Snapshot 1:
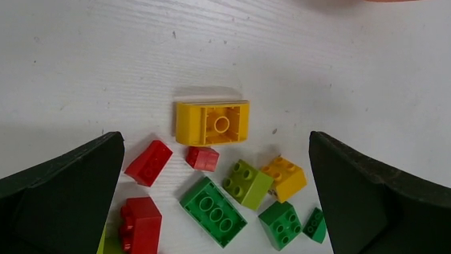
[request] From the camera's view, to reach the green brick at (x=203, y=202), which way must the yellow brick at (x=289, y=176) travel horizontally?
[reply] left
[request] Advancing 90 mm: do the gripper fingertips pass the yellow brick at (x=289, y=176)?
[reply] yes
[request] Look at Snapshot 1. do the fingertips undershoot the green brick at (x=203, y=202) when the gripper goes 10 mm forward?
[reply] yes
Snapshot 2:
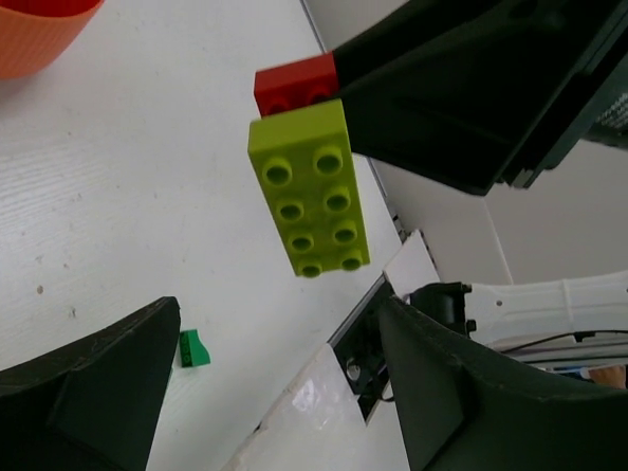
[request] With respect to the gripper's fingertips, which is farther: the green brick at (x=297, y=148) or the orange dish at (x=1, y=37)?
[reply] the orange dish
